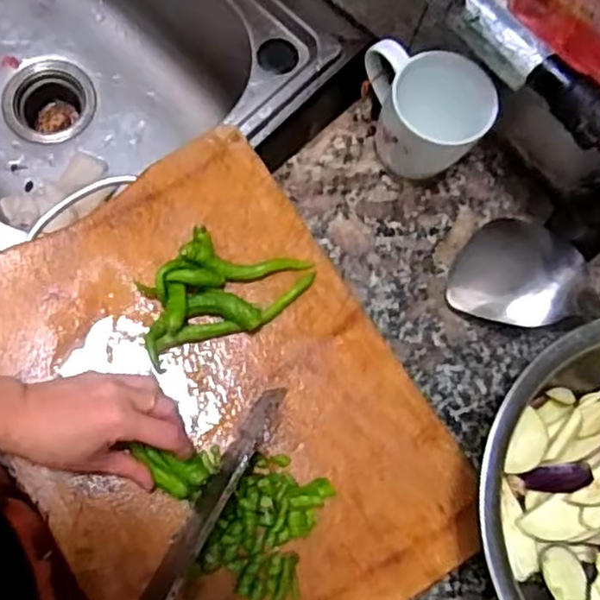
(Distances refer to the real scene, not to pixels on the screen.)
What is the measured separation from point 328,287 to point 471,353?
0.130 m

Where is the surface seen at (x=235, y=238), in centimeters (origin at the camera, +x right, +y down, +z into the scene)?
(-5.5, -4.9, 54.6)

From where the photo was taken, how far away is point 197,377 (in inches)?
20.43

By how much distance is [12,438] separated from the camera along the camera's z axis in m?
0.415

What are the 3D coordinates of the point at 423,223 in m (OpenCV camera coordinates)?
(0.100, -0.064, 0.591)

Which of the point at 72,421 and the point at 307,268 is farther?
the point at 307,268

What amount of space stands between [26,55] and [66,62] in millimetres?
53

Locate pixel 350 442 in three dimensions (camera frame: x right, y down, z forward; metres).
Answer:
(0.036, 0.110, 0.523)

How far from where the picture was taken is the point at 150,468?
0.477 metres

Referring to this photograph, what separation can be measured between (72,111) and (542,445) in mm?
659

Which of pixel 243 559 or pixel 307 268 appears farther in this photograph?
pixel 307 268

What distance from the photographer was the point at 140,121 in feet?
2.551

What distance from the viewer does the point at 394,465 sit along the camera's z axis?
1.710 feet

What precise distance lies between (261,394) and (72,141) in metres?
0.421

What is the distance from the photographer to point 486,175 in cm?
60.9

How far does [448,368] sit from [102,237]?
0.301m

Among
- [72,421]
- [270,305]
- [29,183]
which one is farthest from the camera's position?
[29,183]

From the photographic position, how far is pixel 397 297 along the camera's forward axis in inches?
22.61

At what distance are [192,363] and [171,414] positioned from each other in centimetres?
6.5

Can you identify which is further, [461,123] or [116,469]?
[461,123]

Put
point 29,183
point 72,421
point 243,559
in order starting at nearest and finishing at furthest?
point 72,421, point 243,559, point 29,183

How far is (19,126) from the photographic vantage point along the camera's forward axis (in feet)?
2.470

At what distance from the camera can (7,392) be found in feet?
1.398
